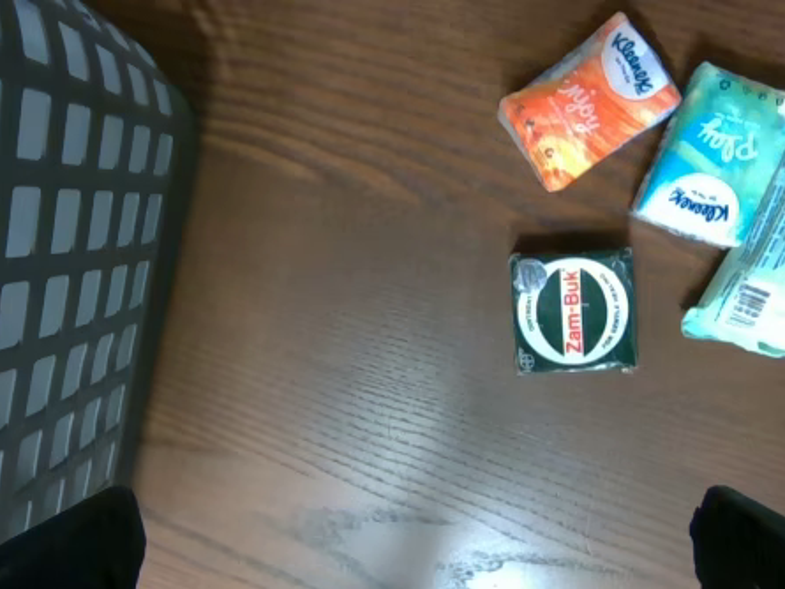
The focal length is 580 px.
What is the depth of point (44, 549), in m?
0.07
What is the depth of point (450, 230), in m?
0.32
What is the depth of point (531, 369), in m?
0.30
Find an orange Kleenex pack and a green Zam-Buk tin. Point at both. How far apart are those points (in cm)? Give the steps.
Orange Kleenex pack: pixel (605, 96), depth: about 26.8 cm
Green Zam-Buk tin: pixel (574, 290), depth: about 29.3 cm
Difference across the image: about 9.0 cm
Depth difference = 29.3 - 26.8 = 2.5 cm
Distance = sqrt(difference across the image^2 + depth difference^2) = sqrt(9.0^2 + 2.5^2) = 9.3 cm
